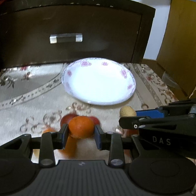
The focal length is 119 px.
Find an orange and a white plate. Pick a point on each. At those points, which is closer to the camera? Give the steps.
Orange: pixel (81, 126), depth ≈ 13.7 cm
White plate: pixel (124, 72), depth ≈ 30.8 cm
Depths: 13.7 < 30.8
Closer: orange
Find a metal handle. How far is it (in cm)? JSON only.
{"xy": [65, 38], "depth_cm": 29.5}
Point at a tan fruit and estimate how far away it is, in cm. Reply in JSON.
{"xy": [127, 111], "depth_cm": 17.4}
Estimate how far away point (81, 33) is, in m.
0.30
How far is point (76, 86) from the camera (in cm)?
29.1
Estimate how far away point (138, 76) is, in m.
0.34
